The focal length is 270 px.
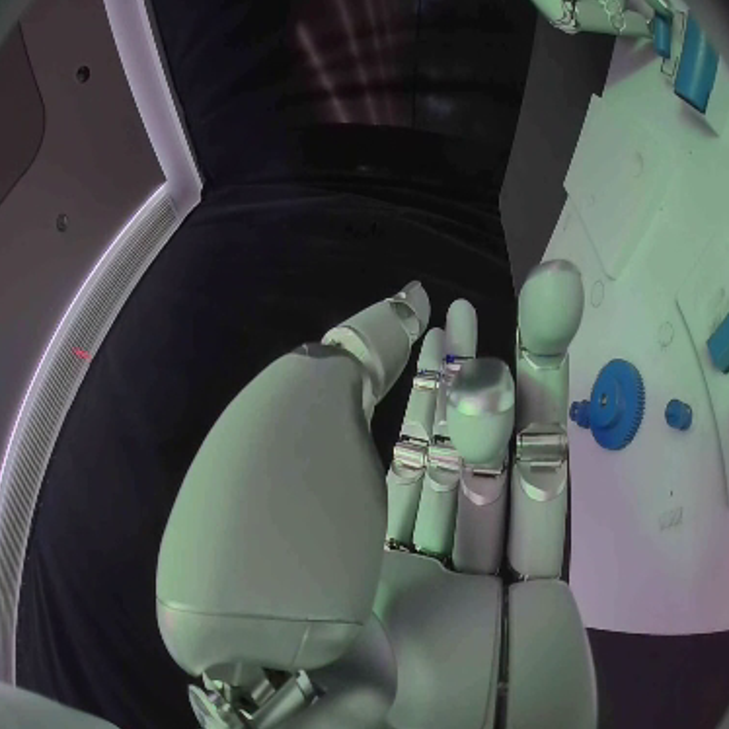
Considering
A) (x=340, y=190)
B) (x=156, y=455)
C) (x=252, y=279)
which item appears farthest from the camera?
(x=340, y=190)

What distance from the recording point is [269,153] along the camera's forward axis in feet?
4.097

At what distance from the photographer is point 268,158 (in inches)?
50.15

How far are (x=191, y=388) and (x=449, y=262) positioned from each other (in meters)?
0.976

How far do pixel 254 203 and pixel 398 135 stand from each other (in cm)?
76.0

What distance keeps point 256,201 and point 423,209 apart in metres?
0.846

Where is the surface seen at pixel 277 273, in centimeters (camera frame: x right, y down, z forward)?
(-32.8, -28.1, 97.4)

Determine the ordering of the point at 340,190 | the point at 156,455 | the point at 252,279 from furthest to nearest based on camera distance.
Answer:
the point at 340,190, the point at 252,279, the point at 156,455

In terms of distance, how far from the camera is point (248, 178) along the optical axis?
1.389 metres

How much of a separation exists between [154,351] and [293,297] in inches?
23.29

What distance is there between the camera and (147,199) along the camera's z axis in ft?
3.629

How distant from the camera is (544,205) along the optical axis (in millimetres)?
338

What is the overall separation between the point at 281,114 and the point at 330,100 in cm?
29.1

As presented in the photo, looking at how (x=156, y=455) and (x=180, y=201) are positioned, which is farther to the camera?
(x=180, y=201)

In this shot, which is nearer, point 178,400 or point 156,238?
point 178,400

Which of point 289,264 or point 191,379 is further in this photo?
point 289,264

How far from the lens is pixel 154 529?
0.579 metres

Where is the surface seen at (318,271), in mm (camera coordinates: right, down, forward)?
(-167, -275, 960)

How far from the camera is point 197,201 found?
1.391m

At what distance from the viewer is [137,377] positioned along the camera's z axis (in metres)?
0.816

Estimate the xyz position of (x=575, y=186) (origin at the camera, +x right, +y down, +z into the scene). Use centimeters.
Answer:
(24.9, -17.6, 23.5)

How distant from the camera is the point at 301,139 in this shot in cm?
115.9

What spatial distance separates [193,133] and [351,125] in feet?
3.101
